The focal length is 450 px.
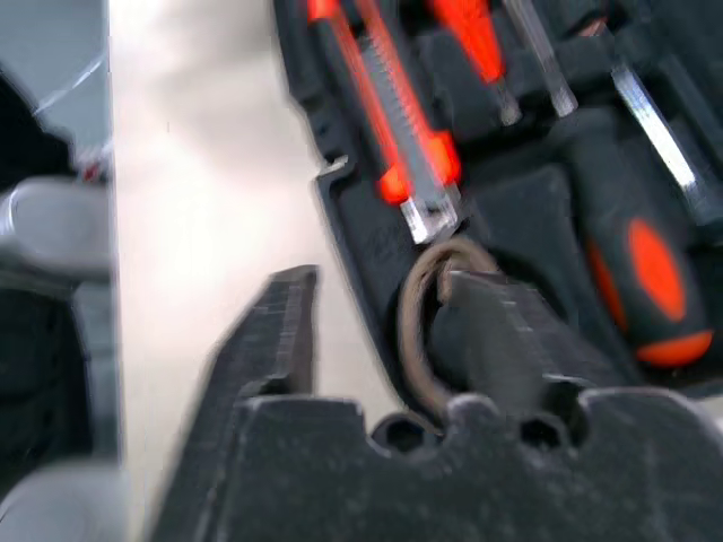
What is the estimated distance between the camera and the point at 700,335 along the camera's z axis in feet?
0.43

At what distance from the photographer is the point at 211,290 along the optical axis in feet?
0.60

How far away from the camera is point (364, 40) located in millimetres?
186

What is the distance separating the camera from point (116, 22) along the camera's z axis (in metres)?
0.24

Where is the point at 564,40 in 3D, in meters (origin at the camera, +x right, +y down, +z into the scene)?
(0.080, -0.088, 0.171)

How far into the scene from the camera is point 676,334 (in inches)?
5.23

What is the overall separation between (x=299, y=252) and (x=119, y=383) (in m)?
0.09

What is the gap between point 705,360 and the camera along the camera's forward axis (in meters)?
0.14

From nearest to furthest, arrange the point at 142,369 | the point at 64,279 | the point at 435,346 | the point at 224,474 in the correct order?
the point at 224,474, the point at 435,346, the point at 142,369, the point at 64,279

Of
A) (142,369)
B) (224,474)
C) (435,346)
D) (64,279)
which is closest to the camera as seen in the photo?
(224,474)

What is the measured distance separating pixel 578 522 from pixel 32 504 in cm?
32.3

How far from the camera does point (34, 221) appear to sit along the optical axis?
333 mm

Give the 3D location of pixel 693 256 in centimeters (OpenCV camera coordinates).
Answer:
(10.8, -0.4, 14.3)

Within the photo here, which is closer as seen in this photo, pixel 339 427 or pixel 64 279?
pixel 339 427

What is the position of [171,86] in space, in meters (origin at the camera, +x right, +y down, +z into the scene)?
(-0.092, -0.090, 0.219)

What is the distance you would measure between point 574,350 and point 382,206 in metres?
0.10

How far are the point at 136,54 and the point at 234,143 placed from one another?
0.08m

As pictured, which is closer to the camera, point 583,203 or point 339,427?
point 339,427

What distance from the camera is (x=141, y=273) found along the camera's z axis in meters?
0.19

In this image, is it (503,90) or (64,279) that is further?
(64,279)

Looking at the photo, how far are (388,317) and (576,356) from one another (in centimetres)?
7.9

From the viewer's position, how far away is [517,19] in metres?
0.17
